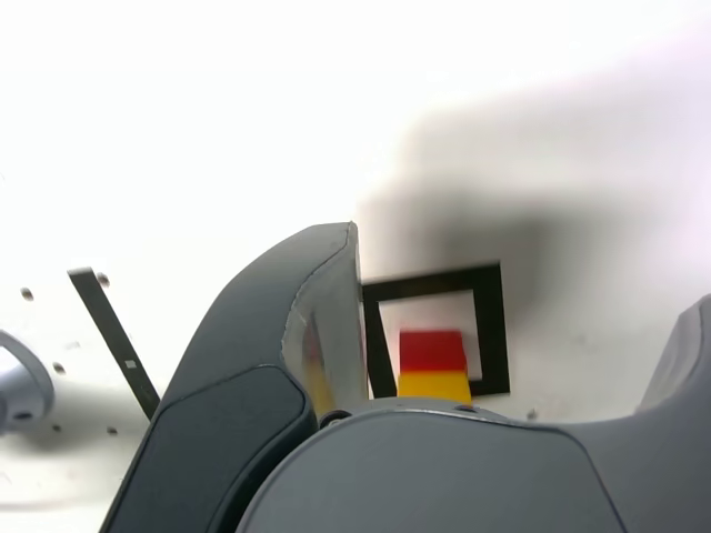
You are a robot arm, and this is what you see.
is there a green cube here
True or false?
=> False.
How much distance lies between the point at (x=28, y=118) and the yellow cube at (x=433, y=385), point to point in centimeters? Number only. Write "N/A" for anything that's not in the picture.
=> 28.8
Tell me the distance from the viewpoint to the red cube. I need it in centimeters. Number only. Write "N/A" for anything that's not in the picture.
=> 27.6
